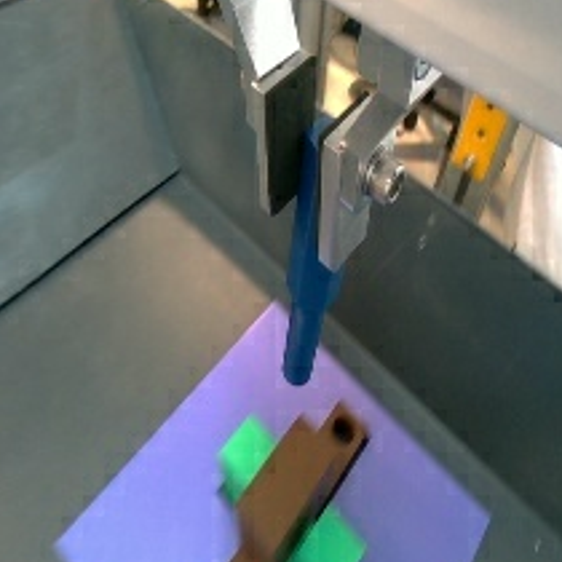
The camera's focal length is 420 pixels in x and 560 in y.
quick q: pixel (121, 129) under 0.2 m from the cam? Write 1 for yes and 0 for no.
Answer:
0
How far does pixel (236, 220) sit from pixel (418, 28)? Round it. Answer in a sentence.
Answer:
Pixel (236, 220) lies at a distance from pixel (418, 28) of about 0.46 m.
How far do you reckon pixel (121, 129) is from pixel (394, 268)? Round it. Answer in a sentence.
Answer:
Measured in 3D, the distance from pixel (121, 129) to pixel (394, 268) is 0.36 m.
Estimate the distance from the camera to pixel (512, 392). Round it. Answer in a sentence.
Answer:
From the viewpoint of this photo, pixel (512, 392) is 0.35 m away.
Say the depth of pixel (394, 268). Round it. Answer in a sentence.
Answer:
The camera is separated from pixel (394, 268) by 0.40 m.
What distance separates pixel (418, 28) from the camera? Round it. Answer in a sentence.
Answer:
The camera is separated from pixel (418, 28) by 0.07 m.
Based on this photo, what's the distance between pixel (512, 392) and pixel (159, 402)? Round it. Answer in a sentence.
Answer:
Measured in 3D, the distance from pixel (512, 392) to pixel (159, 402) is 0.32 m.
Compute the depth of pixel (78, 378) in camera coordinates. Round it. Answer in a sentence.
Answer:
Pixel (78, 378) is at a depth of 0.42 m.
